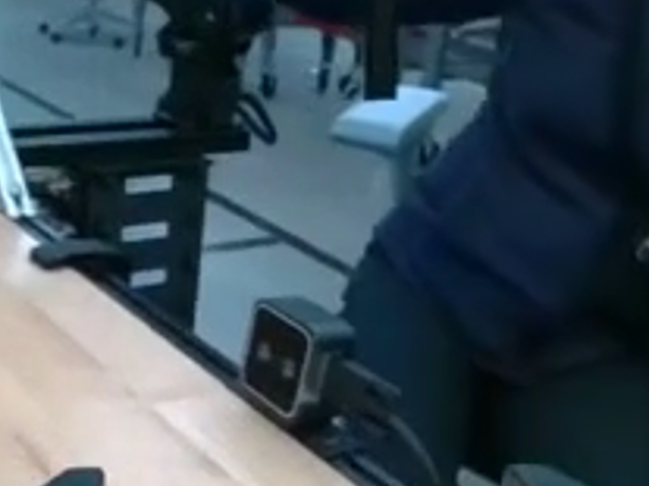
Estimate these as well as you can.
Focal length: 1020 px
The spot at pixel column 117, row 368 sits 50.9 centimeters from the camera.
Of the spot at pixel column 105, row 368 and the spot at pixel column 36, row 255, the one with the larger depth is the spot at pixel column 36, row 255.
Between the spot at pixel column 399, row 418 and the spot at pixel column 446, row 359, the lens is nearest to the spot at pixel column 399, row 418.
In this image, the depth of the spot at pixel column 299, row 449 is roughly 45.9 centimeters.
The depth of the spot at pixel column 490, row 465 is 93.0 centimeters.
